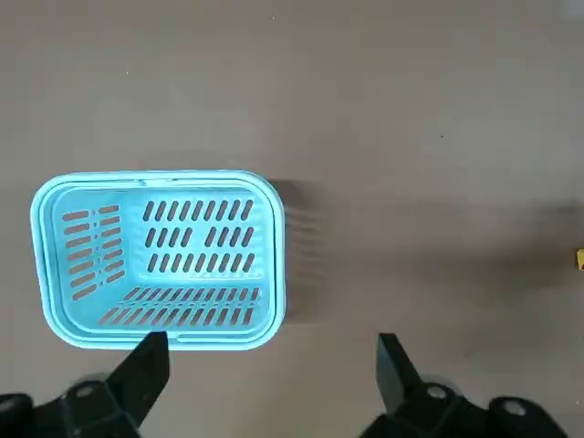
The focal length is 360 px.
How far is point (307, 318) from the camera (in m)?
0.647
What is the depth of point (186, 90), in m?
0.589
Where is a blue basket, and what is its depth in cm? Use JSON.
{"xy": [142, 253], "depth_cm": 63.4}
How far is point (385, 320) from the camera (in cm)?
64.3
